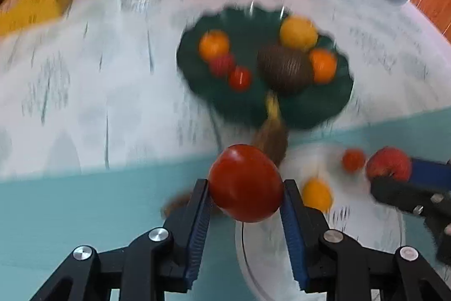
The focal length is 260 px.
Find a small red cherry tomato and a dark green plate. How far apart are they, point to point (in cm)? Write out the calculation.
Small red cherry tomato: pixel (244, 179), depth ≈ 10.5 cm
Dark green plate: pixel (253, 27), depth ≈ 38.6 cm
Offset across the image ≈ 17.5 cm
Depth offset = 38.6 - 10.5 = 28.1 cm
Straight-line distance = √(offset across the image² + depth offset²) = √(17.5² + 28.1²) = 33.1 cm
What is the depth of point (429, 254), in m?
0.23
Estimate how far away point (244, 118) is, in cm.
27.3
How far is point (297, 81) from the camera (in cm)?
28.7
